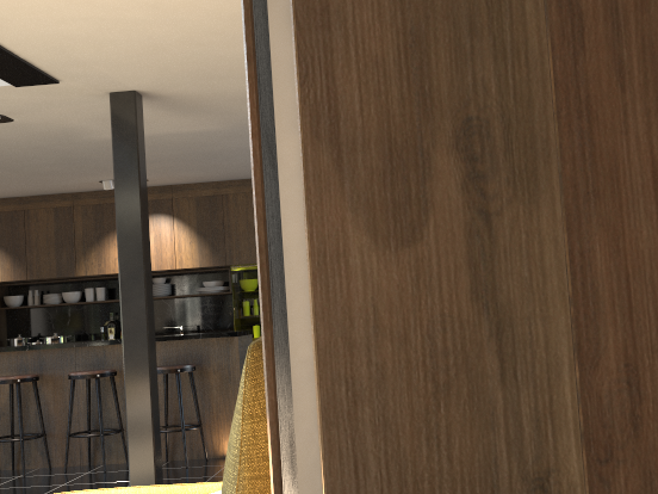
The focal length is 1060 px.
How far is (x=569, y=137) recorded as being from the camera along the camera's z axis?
4.05 feet

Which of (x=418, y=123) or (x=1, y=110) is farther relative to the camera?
(x=1, y=110)

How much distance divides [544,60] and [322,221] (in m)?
0.32

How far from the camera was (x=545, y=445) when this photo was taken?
3.99 ft

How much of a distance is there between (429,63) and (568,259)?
282 millimetres

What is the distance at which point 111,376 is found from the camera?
28.2 ft

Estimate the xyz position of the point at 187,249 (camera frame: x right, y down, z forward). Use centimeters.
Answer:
(-159, 3, 1188)

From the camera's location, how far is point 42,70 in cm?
631

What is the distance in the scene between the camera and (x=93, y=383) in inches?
352

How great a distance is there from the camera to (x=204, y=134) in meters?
8.83

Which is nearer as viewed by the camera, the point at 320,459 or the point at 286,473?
the point at 320,459

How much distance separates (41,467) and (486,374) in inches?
328

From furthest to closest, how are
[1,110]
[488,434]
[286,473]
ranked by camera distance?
[1,110], [286,473], [488,434]

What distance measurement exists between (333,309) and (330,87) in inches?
10.4

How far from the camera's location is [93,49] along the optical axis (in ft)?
19.4

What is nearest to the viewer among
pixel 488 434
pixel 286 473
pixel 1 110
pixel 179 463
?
pixel 488 434

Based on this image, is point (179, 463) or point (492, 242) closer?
point (492, 242)

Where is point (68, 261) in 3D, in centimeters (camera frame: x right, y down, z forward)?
(-295, 17, 1200)

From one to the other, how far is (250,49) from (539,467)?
1.97ft

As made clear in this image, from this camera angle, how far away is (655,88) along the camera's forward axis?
1.23 m

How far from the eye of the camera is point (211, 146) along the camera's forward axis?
9.47 metres

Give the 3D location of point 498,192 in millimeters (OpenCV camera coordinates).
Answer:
(199, -64, 1236)

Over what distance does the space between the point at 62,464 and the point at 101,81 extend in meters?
3.74
